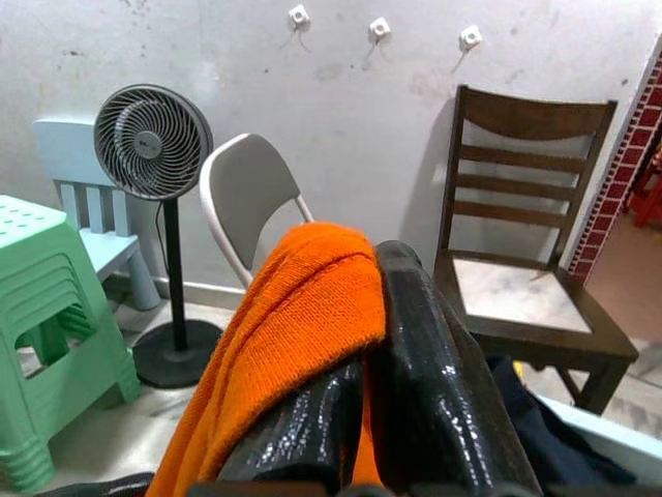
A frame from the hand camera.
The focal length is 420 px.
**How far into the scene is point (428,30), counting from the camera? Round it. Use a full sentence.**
Along the camera's viewing axis, point (428,30) is 43in out.

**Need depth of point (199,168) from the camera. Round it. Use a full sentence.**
The z-distance from the camera to point (199,168) is 38in.

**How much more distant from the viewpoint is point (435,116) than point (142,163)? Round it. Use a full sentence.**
Point (435,116) sits deeper in the scene than point (142,163), by 8in.

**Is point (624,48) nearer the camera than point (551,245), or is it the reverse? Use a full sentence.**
Between point (624,48) and point (551,245), the one that comes first in depth is point (624,48).

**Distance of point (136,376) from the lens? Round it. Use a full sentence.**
The camera depth at point (136,376) is 44in.

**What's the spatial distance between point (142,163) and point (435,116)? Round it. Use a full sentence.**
Point (142,163) and point (435,116) sit about 31in from each other.

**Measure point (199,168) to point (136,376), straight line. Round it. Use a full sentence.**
The vector from point (199,168) to point (136,376) has a length of 24in.

